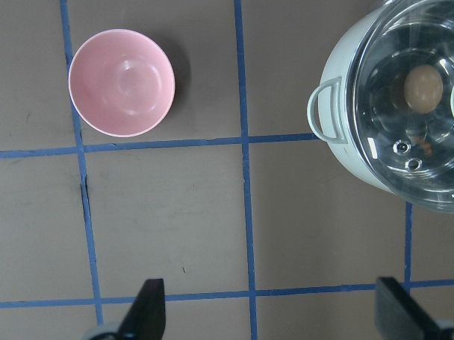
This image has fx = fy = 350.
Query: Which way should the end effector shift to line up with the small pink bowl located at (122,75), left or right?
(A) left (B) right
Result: A
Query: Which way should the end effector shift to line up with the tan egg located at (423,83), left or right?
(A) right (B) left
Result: A
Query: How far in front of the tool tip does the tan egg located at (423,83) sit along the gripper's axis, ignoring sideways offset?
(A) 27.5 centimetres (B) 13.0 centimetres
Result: A
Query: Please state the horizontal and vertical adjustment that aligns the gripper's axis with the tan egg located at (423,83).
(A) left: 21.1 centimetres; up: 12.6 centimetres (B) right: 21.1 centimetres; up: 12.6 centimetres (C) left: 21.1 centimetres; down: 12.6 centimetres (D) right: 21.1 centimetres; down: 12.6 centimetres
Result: B
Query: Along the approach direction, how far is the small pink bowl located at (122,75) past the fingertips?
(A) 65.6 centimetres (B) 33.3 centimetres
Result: B
